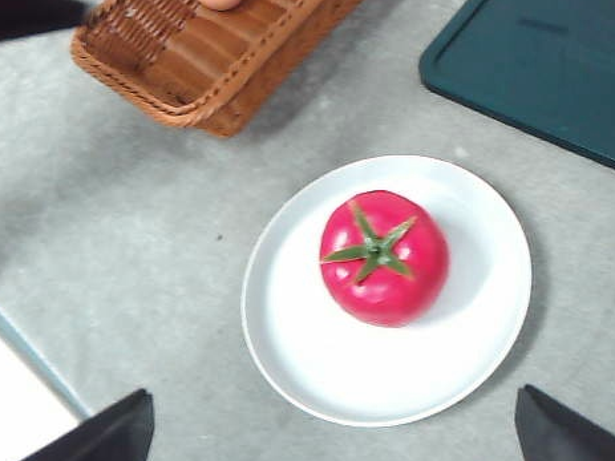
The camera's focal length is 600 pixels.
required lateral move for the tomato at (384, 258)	right
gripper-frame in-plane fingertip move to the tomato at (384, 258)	right by 1.1 inches, down by 1.8 inches
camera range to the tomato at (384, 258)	13.2 inches
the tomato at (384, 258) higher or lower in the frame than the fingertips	higher
